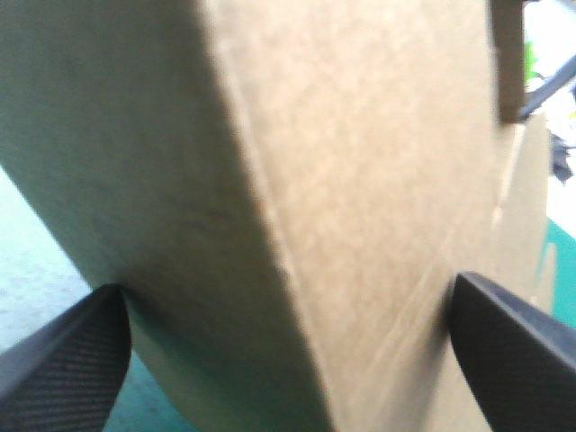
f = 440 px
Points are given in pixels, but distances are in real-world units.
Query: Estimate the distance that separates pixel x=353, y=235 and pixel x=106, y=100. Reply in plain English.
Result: Pixel x=353, y=235 and pixel x=106, y=100 are 1.8 inches apart.
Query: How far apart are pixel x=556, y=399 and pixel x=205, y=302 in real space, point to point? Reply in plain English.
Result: The distance separating pixel x=556, y=399 and pixel x=205, y=302 is roughly 2.5 inches.
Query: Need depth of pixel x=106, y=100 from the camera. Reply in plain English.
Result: From where the picture was taken, pixel x=106, y=100 is about 2.6 inches away.
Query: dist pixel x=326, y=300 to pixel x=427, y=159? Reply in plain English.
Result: Between pixel x=326, y=300 and pixel x=427, y=159, the distance is 2.0 inches.
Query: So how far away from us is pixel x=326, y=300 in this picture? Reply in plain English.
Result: The distance between the lens and pixel x=326, y=300 is 2.8 inches.
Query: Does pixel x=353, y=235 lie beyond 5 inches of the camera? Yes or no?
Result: No.
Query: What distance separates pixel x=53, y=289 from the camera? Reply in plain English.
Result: The distance between the lens and pixel x=53, y=289 is 12.7 inches.
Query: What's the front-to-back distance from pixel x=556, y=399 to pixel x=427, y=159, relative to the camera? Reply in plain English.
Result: Taking pixel x=556, y=399 as the reference, pixel x=427, y=159 is farther away by 1.0 inches.
